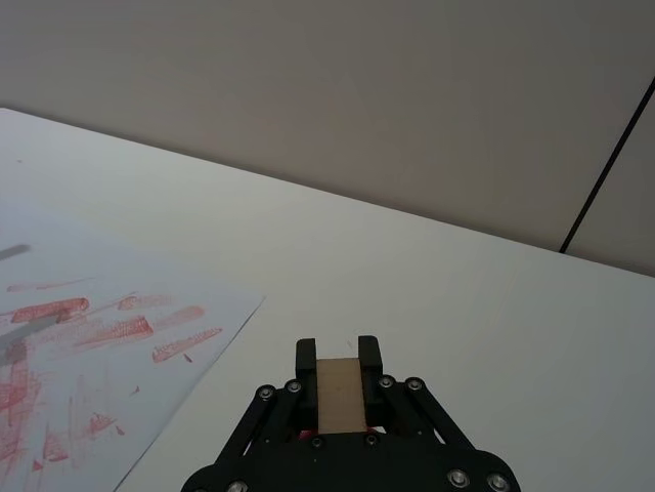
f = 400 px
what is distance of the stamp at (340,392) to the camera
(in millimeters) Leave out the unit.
147
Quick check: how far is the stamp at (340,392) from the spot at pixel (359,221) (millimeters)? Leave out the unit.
222
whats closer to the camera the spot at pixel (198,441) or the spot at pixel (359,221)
spot at pixel (198,441)
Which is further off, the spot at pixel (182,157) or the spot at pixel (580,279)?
spot at pixel (182,157)
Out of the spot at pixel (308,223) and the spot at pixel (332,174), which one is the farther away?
spot at pixel (332,174)
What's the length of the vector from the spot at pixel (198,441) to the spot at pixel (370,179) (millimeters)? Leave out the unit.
274
